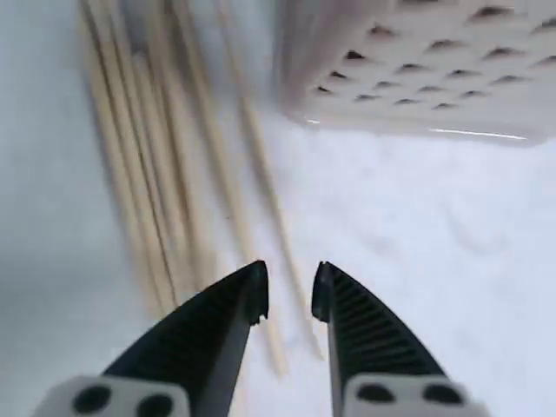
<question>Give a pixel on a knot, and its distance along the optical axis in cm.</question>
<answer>I can't find the knot in this picture.</answer>
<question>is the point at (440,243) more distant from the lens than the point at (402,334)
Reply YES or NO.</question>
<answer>YES</answer>
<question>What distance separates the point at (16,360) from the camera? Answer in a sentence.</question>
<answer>From where the picture was taken, the point at (16,360) is about 15.2 cm away.</answer>
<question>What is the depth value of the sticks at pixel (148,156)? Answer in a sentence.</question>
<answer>Along the camera's viewing axis, the sticks at pixel (148,156) is 16.2 cm out.</answer>
